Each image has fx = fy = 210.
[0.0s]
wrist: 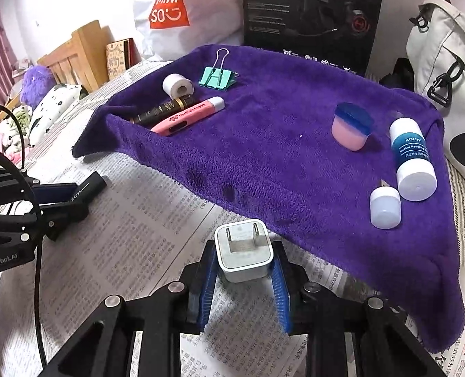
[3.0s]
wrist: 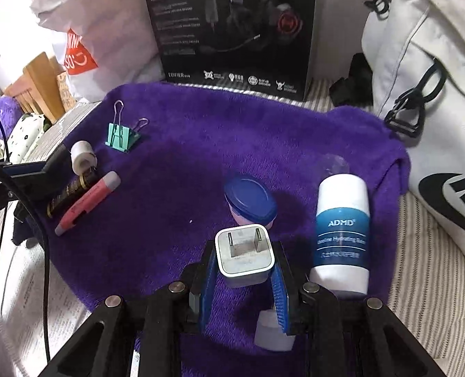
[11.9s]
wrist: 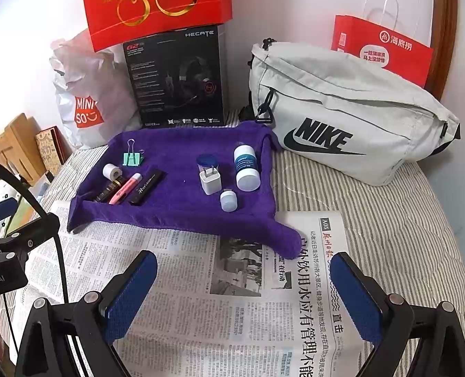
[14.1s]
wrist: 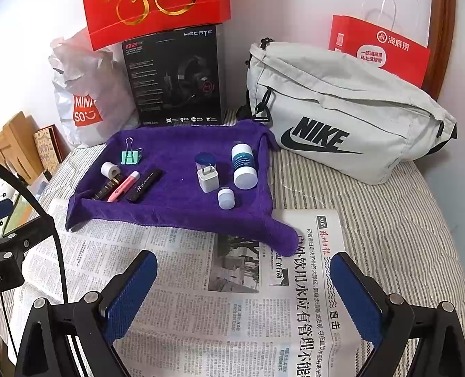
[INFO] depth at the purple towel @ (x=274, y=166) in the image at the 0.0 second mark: 6.3 in
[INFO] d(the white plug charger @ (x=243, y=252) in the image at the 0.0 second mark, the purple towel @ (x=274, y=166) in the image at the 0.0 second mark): 3.2 in
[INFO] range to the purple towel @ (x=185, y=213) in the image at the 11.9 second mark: 10.4 in
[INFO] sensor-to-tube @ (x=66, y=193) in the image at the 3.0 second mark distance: 6.8 in
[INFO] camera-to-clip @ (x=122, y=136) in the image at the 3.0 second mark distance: 8.0 in
